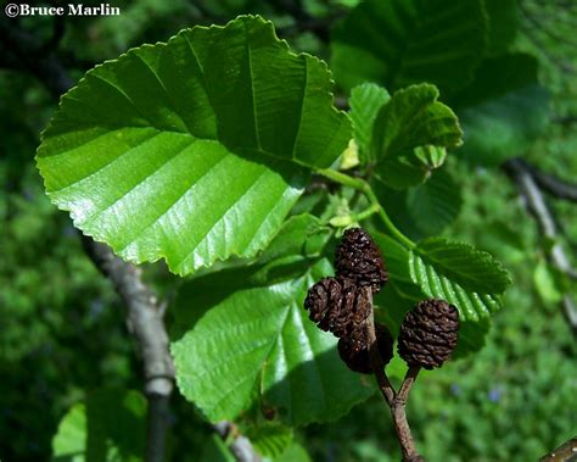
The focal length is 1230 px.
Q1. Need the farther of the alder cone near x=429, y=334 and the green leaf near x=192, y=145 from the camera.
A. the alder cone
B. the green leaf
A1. B

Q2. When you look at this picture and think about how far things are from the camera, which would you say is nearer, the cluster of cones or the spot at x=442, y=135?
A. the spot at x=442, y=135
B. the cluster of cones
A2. B

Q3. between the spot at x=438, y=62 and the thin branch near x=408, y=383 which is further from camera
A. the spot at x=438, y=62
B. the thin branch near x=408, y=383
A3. A

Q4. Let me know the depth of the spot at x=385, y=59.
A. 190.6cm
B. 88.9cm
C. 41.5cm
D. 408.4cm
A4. C

